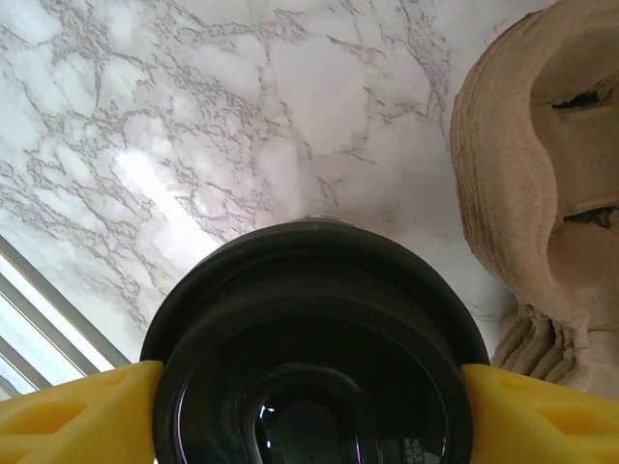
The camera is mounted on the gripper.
Question: Give me the range from the camera to the spot at 565,135. Answer in cm.
Answer: 14.7

Question: Give me the range from the camera to the spot at 600,106. Answer in cm.
Answer: 14.3

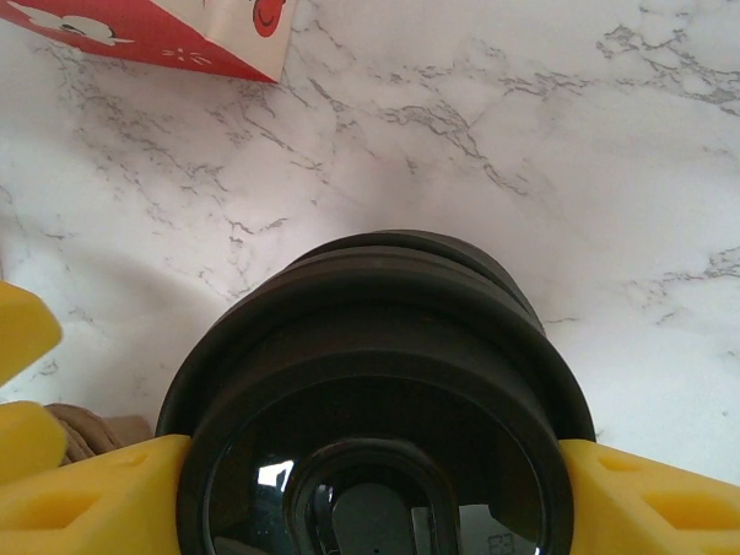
Question: Give me the range from the camera to the spot at 423,291. Answer in cm.
Answer: 8.9

Question: Give me the range from the camera to the spot at 66,104. Answer in cm.
Answer: 23.9

